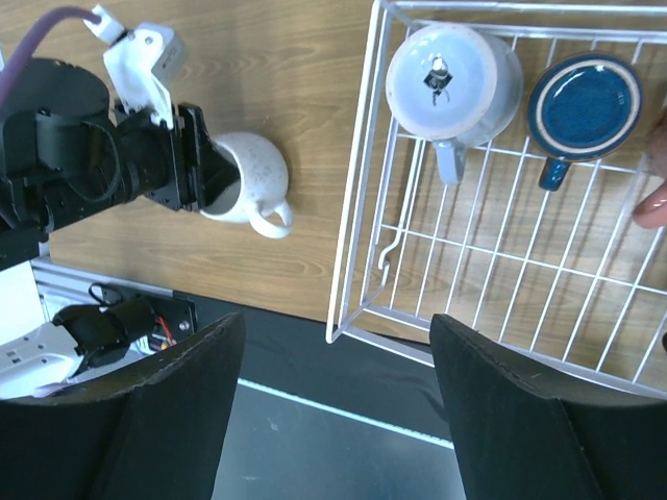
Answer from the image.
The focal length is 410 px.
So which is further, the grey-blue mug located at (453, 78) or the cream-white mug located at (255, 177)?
the cream-white mug
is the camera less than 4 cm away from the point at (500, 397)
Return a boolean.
false
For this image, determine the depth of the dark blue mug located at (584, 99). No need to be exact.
23 cm
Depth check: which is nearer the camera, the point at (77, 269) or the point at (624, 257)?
the point at (624, 257)
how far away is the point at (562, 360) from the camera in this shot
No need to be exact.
38 cm
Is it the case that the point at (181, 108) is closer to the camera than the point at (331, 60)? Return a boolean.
true
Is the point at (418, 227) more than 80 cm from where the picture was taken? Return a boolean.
false
